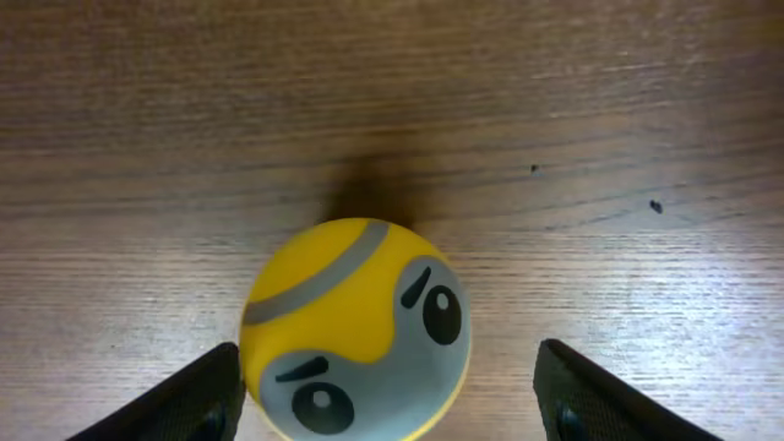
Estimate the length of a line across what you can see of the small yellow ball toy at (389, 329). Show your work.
Physical size ~ 5.5 cm
Opposite edges: (241, 329), (469, 329)
Size in the image = 469 - 241 = 228 px
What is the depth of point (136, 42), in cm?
11.3
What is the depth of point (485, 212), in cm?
12.5
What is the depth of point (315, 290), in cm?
8.9
